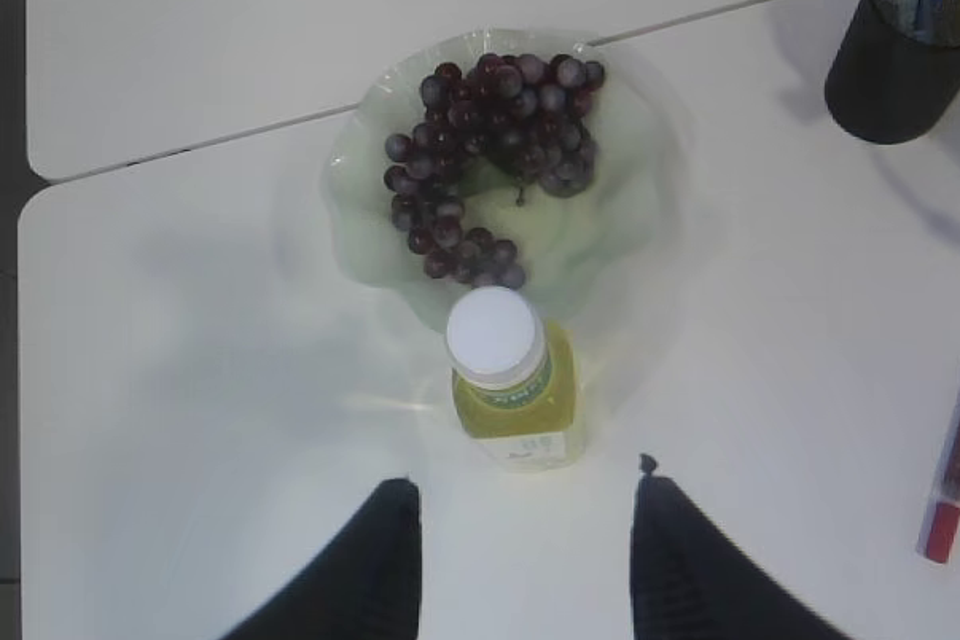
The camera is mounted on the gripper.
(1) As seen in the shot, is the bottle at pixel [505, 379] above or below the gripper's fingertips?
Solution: Above
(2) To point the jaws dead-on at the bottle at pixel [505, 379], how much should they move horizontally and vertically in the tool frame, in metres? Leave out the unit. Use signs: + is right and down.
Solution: (-0.006, 0.061)
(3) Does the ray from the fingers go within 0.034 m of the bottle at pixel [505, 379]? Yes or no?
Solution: No
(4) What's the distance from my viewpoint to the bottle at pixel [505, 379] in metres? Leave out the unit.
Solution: 0.319
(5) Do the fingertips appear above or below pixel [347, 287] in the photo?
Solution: Below
